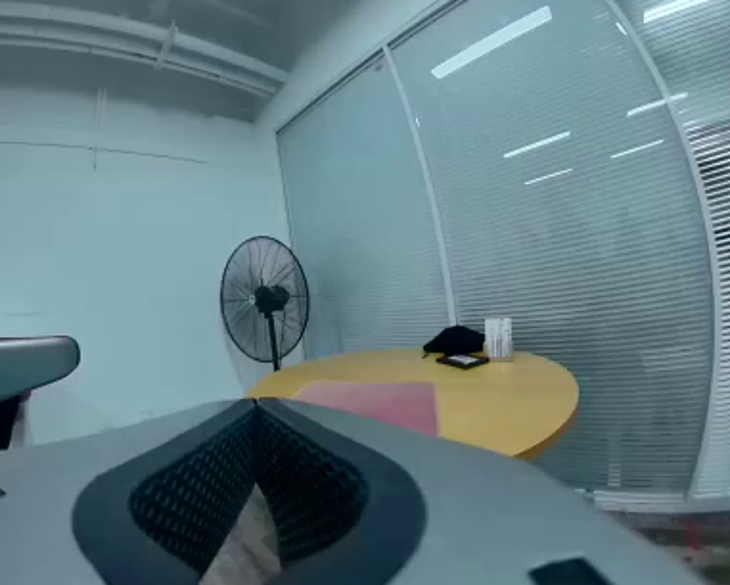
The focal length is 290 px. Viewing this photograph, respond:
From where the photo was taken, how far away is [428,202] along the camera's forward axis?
50.24 inches

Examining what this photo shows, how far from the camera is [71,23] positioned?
58.6cm

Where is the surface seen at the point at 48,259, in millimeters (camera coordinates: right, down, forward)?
(-1480, -119, 844)

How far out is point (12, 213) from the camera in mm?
678

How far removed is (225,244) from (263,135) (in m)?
0.871

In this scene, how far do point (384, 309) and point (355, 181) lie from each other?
672mm

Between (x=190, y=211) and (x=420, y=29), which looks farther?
(x=190, y=211)

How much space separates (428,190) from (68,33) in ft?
6.625

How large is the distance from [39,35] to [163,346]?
1.866 metres

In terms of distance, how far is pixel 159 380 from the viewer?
129.2 cm

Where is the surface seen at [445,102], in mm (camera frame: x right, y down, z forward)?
(388, -782, 1132)

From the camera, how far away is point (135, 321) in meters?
1.196

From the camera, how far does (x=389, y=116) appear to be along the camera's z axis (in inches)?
50.81

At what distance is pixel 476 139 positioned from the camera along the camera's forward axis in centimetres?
110.2

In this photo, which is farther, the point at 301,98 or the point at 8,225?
the point at 301,98

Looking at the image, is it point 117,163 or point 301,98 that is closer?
point 117,163

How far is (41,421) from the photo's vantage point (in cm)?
79.2

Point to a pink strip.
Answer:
(393, 401)
